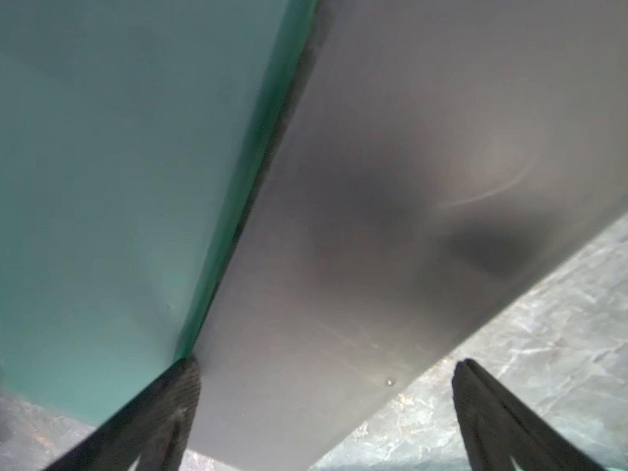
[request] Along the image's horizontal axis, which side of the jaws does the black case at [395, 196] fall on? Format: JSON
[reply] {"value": "right"}
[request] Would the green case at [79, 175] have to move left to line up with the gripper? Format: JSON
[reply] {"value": false}
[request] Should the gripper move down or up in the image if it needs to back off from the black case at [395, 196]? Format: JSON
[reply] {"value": "down"}
